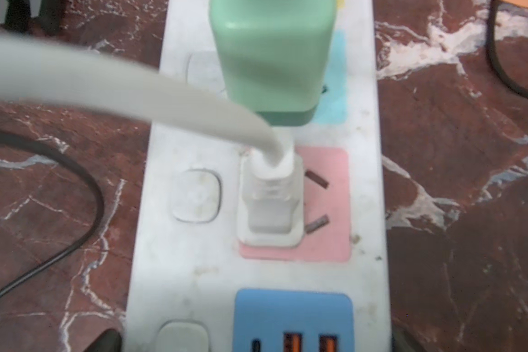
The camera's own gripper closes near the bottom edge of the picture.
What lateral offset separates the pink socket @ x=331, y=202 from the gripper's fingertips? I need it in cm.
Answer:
Probably 2.3 centimeters right.
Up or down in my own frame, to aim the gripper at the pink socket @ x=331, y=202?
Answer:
Move the gripper up.
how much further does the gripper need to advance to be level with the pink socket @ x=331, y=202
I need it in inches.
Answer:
Something like 0.7 inches.
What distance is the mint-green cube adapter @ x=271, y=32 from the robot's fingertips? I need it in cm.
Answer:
About 8.4 centimeters.
